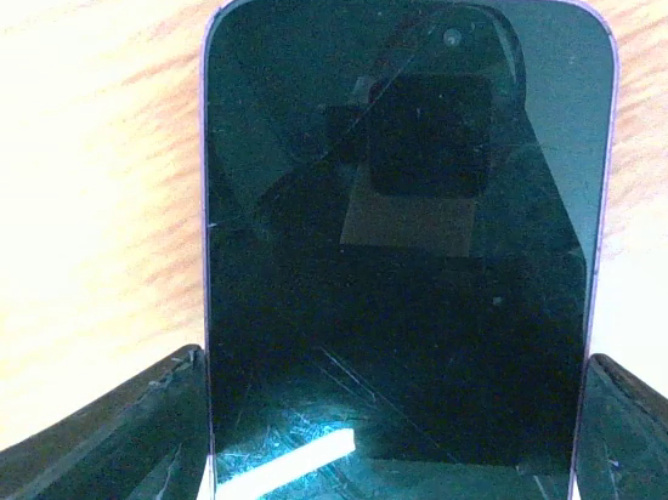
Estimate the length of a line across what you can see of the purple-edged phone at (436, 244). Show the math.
Physical size ~ 7.1 cm
Endpoints: (207, 244), (596, 244)
Size in the image = 596 - 207 = 389 px
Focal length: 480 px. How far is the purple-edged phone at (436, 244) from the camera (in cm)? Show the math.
Distance from the camera = focal length * physical size / size in the image = 480 * 7.1 / 389 = 8.8 cm
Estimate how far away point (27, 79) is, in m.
0.106
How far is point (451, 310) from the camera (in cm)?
8.7
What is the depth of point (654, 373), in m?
0.100
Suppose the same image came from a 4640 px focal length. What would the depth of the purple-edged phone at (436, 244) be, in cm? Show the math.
Distance from the camera = focal length * physical size / size in the image = 4640 * 7.1 / 389 = 84.7 cm
